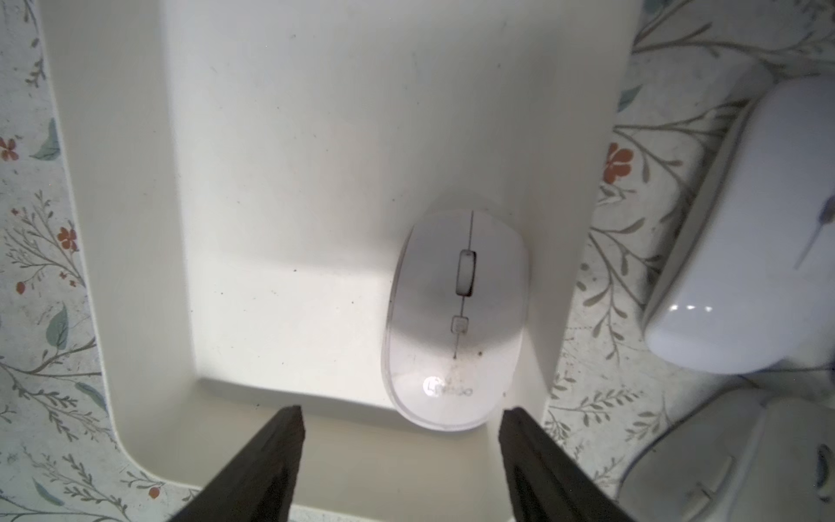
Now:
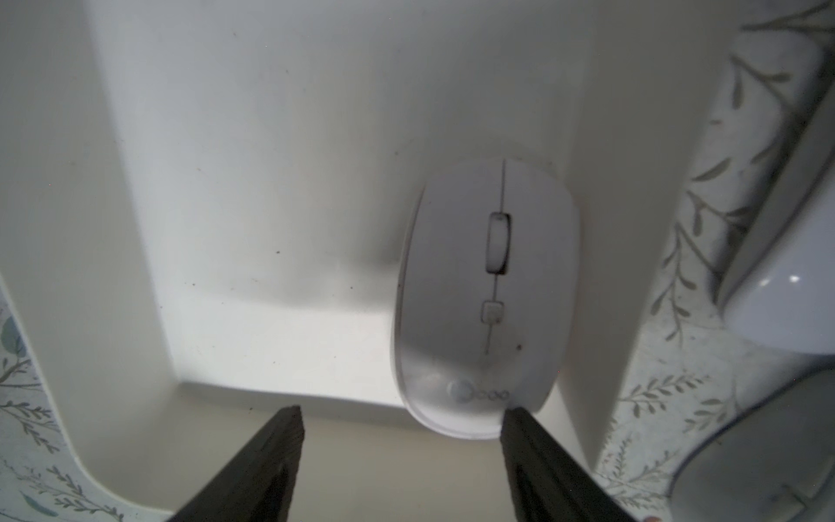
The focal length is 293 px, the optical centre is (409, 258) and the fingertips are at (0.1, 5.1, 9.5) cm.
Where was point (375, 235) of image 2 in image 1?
[374, 261]
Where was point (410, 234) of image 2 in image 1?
[400, 263]
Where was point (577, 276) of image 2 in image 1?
[528, 302]
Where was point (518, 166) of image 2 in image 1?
[483, 217]
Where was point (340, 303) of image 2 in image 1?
[342, 314]
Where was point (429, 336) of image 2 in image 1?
[411, 341]
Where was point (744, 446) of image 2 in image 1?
[671, 453]
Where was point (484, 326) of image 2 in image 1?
[453, 336]
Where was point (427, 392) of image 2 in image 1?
[408, 387]
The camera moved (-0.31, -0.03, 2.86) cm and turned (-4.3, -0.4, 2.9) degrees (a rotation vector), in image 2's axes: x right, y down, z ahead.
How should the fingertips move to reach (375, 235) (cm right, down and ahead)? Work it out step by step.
Match in image 1: (374, 261)
Lens distortion: small
Without the rotation = (374, 261) rotated by (4.3, 0.4, -2.9) degrees = (376, 241)
Disparity in y = 241 - 235 = 6 px, too small to triangulate
Estimated depth: about 11.3 cm
Right of the camera = (x - centre x) * depth / focal length = (375 - 409) * 11.3 / 293 = -1.3 cm
Down from the camera = (y - centre y) * depth / focal length = (235 - 258) * 11.3 / 293 = -0.9 cm
Offset = (right, down, depth) - fingertips = (-1.3, -0.9, 11.3) - (0.1, 5.1, 9.5) = (-1.4, -6.0, 1.8) cm
Would the fingertips close on that exact spot? no
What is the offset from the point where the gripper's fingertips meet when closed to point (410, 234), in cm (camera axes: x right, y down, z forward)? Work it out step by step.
Match in image 1: (400, 263)
Lens distortion: small
Without the rotation = (400, 263) rotated by (4.3, 0.4, -2.9) degrees = (402, 241)
Disparity in x = 402 - 410 = -8 px, too small to triangulate
Estimated depth: about 9.6 cm
Right of the camera = (x - centre x) * depth / focal length = (410 - 409) * 9.6 / 293 = 0.0 cm
Down from the camera = (y - centre y) * depth / focal length = (234 - 258) * 9.6 / 293 = -0.8 cm
Offset = (right, down, depth) - fingertips = (0.0, -0.8, 9.6) - (0.1, 5.1, 9.5) = (-0.1, -5.9, 0.1) cm
Would the fingertips close on that exact spot? no
